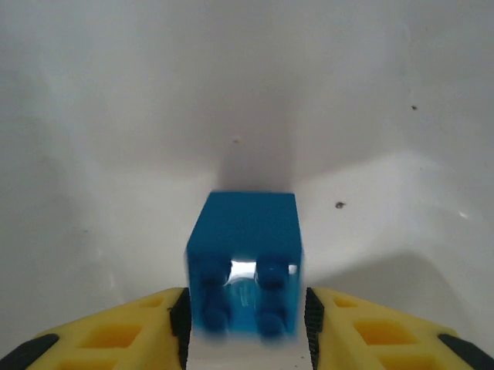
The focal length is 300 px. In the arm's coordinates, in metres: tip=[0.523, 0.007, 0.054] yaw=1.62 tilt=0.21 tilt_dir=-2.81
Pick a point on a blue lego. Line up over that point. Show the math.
Blue lego: pixel (245, 266)
Spot straight below the gripper: (249, 302)
Error right in the picture: about 0.000 m
Error up in the picture: about 0.017 m
Picture right, in the arm's axes = (cos(yaw), sin(yaw)) = (cos(1.62), sin(1.62)) = (-0.049, 0.999)
Picture up, in the arm's axes = (-sin(yaw), cos(yaw)) = (-0.999, -0.049)
Move = error right * picture right + error up * picture up = 0.000 * (-0.049, 0.999) + 0.017 * (-0.999, -0.049) = (-0.017, -0.001) m
New position = tip + move = (0.523, 0.007) + (-0.017, -0.001) = (0.506, 0.006) m
Distance to move = sqrt((-0.017)^2 + (-0.001)^2) = 0.017 m
Lined up before the move (within 0.02 m)? 0.017 < 0.02, so yes
